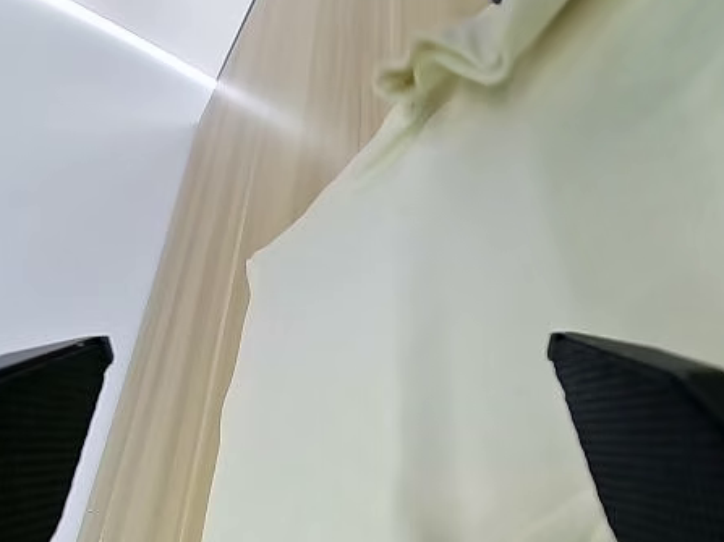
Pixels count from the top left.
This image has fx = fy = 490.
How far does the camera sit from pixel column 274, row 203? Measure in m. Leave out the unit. 0.42
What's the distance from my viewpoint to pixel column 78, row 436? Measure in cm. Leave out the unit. 8
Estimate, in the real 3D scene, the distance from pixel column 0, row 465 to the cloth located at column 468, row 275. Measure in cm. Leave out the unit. 17
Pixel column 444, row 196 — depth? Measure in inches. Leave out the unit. 9
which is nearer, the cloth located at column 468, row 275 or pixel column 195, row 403 cloth located at column 468, row 275
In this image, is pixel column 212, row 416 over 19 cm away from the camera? yes
